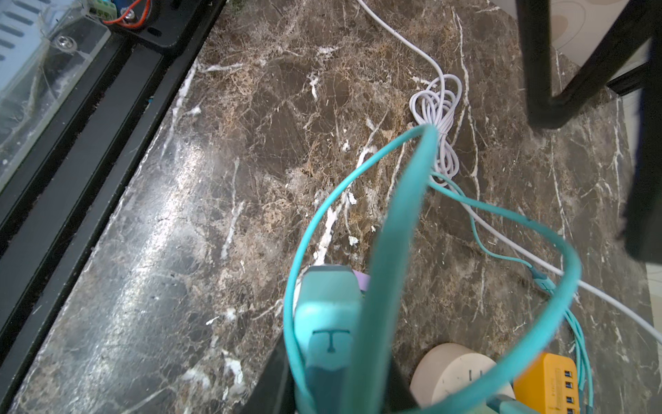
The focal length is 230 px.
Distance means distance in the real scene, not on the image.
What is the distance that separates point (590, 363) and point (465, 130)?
0.32m

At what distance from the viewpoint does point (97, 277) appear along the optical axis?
161mm

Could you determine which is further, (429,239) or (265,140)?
(429,239)

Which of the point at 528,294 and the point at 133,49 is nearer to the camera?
the point at 133,49

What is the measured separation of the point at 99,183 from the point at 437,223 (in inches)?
12.20

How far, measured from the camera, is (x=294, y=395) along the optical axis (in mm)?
61

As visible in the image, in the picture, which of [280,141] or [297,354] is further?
[280,141]

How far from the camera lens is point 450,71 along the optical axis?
0.32m

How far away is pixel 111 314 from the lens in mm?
159

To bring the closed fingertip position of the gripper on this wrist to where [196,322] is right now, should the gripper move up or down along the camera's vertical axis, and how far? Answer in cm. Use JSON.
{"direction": "down", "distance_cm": 3.3}

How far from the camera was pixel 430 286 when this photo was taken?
24.3 cm

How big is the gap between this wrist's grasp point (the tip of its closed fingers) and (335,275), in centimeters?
2.3

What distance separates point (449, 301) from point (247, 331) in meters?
0.20

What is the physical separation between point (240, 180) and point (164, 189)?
5.7cm

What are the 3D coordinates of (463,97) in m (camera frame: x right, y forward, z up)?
(0.184, 0.320, 0.138)

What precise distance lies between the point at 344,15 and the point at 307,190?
216 mm

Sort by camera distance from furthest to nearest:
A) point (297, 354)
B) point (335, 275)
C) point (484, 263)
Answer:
point (484, 263) → point (335, 275) → point (297, 354)

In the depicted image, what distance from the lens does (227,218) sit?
195 millimetres

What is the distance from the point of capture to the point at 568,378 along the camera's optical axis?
23.8 cm

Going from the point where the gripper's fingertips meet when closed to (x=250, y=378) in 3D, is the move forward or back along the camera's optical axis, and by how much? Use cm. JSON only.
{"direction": "forward", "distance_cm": 8.3}

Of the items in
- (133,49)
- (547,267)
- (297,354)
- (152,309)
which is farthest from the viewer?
(547,267)

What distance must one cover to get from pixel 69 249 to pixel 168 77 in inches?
5.68

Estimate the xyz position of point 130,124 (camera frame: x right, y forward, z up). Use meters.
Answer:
(-0.164, 0.188, 0.062)

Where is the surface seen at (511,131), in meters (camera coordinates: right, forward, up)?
(0.264, 0.338, 0.100)

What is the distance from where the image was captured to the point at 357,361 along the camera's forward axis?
7.1cm

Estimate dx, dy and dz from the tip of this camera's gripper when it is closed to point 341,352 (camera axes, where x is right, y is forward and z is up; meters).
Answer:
(0.004, -0.021, 0.006)

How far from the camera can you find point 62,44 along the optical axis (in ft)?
0.59
